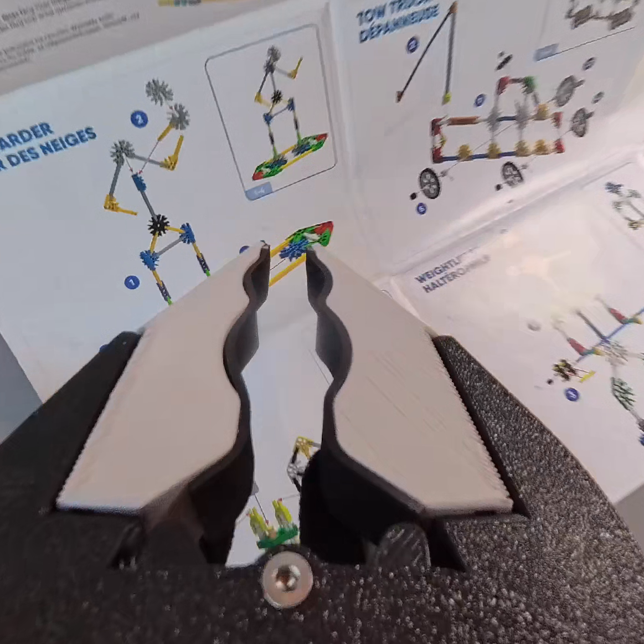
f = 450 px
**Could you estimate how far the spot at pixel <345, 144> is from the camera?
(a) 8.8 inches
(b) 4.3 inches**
a

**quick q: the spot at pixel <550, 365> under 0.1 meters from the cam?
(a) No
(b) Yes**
a

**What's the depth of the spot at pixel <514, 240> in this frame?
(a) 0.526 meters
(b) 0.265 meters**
b

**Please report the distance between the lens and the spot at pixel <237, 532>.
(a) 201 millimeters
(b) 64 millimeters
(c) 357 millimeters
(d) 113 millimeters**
a

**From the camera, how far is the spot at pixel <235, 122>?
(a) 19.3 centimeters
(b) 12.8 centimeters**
a

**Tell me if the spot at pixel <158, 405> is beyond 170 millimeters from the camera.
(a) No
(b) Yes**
a

